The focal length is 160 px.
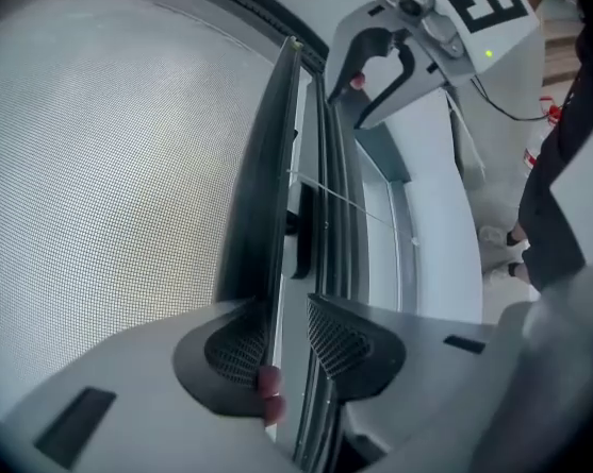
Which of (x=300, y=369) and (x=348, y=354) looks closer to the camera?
(x=348, y=354)

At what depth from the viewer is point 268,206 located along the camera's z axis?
110 mm

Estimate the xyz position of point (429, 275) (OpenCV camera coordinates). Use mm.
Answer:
(615, 193, 632)

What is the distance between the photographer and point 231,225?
0.098 m

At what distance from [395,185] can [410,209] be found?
0.499 feet

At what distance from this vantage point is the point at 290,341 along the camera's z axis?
6.11 inches

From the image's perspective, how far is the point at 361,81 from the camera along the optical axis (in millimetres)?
124

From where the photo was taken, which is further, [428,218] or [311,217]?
[428,218]

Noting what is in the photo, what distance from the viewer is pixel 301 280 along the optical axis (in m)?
0.174

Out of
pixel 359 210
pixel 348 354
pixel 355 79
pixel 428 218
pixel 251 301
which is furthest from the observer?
pixel 428 218

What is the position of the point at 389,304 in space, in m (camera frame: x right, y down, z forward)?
(0.378, 0.283, 0.597)

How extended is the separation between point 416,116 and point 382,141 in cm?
17.0

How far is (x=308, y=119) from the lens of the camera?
0.244 metres

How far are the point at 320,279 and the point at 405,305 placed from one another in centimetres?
72.3

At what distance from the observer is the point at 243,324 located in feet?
0.240

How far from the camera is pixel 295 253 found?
0.565 ft

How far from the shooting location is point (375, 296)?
53.1cm

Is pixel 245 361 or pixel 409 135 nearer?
pixel 245 361

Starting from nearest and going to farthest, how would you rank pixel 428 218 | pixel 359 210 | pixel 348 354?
pixel 348 354 → pixel 359 210 → pixel 428 218

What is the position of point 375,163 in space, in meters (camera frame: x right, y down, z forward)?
(0.379, -0.341, 0.677)

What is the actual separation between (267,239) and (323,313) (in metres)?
0.058

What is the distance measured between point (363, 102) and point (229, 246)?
55.6 centimetres

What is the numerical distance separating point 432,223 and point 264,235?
86.2 cm
